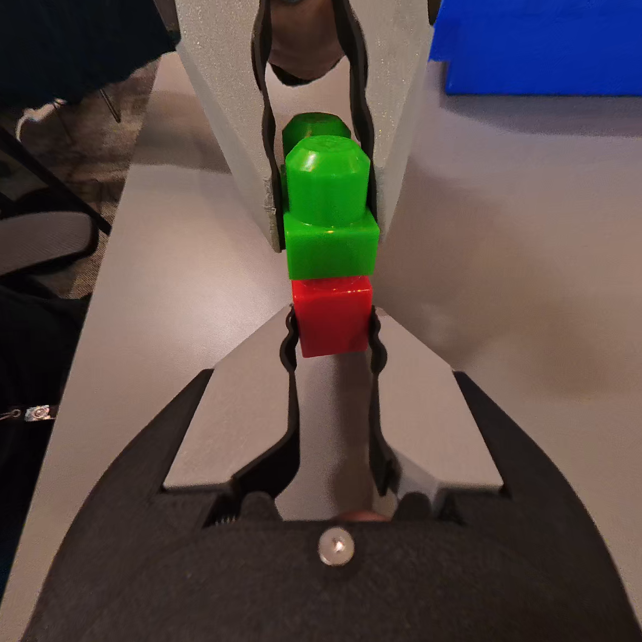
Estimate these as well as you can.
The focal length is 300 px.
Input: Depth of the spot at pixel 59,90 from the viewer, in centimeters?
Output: 25.8 cm
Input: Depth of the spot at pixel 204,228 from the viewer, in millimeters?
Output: 238 mm
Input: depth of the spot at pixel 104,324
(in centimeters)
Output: 21.7 cm
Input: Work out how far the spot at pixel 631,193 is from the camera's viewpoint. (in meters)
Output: 0.201 m
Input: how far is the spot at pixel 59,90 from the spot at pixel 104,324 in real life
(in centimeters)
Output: 19.4 cm
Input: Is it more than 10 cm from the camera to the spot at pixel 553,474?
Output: No
